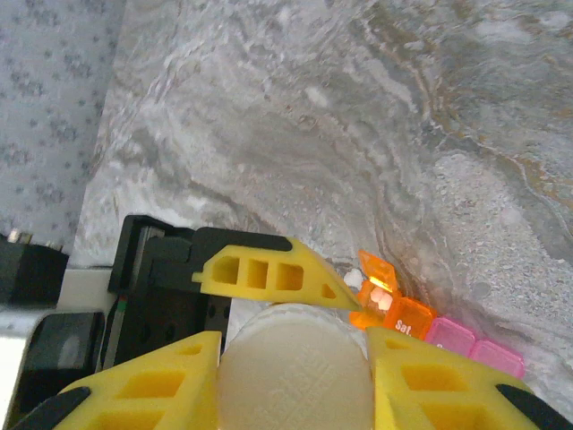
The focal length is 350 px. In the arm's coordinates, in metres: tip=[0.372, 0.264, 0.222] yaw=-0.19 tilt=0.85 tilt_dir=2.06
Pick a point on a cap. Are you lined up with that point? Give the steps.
Cap: at (295, 381)
Where the gripper would land if lowered straight down: (291, 347)
Gap right in the image ≈ 0.010 m
Gap up in the image ≈ -0.003 m
Image right, in the arm's axes = (cos(yaw), sin(yaw)) = (cos(-0.19), sin(-0.19)) = (0.982, -0.189)
Image up, in the arm's axes = (-sin(yaw), cos(yaw)) = (0.189, 0.982)
Move = gap right * image right + gap up * image up = 0.010 * (0.982, -0.189) + (-0.003) * (0.189, 0.982) = (0.009, -0.005) m
New position = tip + move = (0.372, 0.264) + (0.009, -0.005) = (0.381, 0.259) m
Distance to move = sqrt(0.009^2 + (-0.005)^2) = 0.010 m
Lined up (within 0.02 m)? 0.010 < 0.02, so yes
